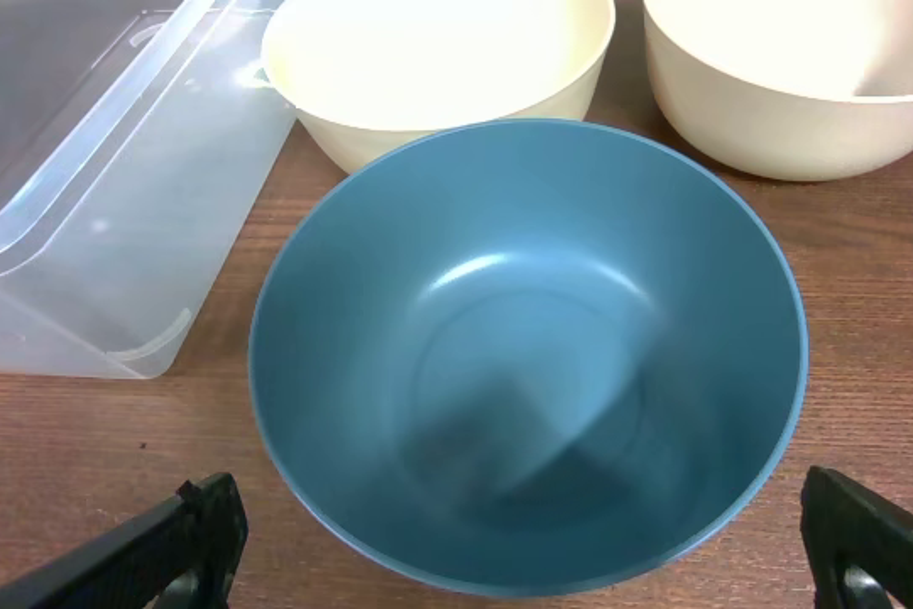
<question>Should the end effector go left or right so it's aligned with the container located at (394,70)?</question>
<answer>left</answer>
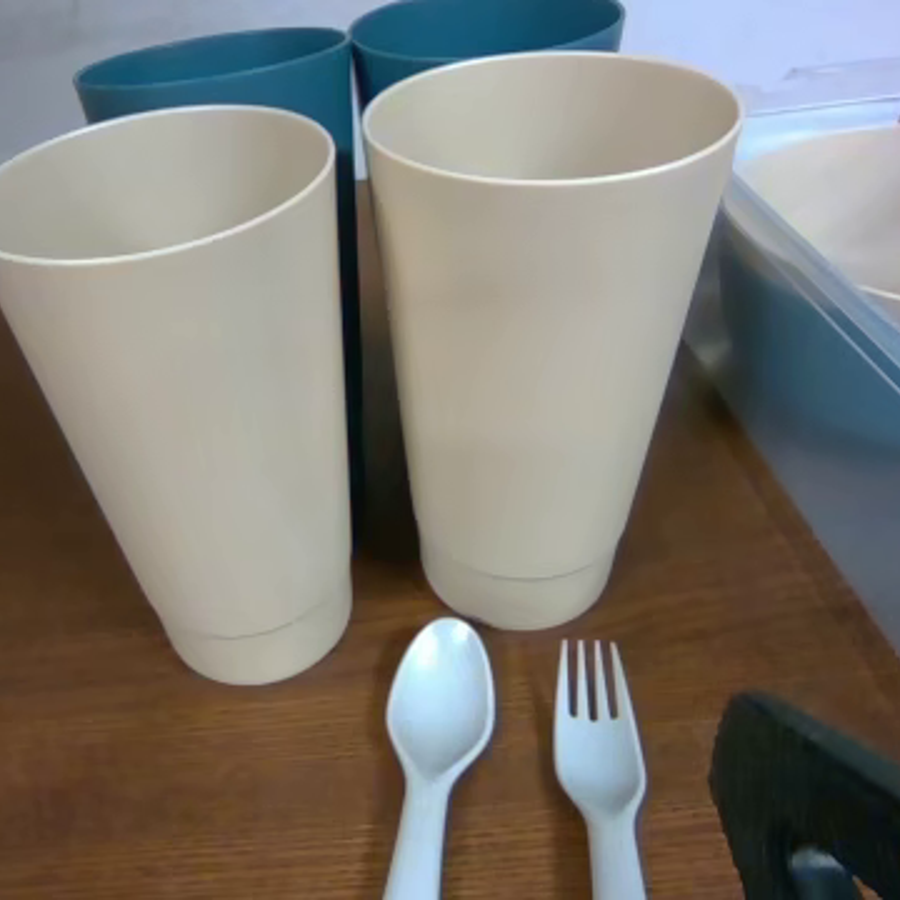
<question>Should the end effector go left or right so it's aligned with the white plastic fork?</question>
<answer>right</answer>
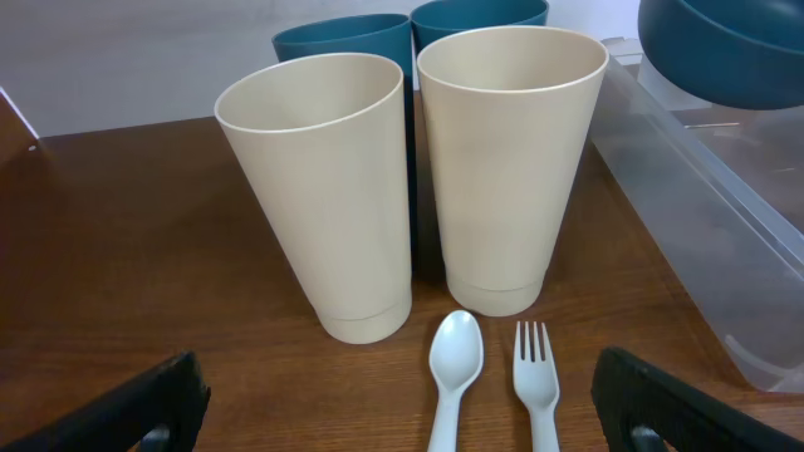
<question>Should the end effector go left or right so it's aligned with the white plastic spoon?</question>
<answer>right</answer>
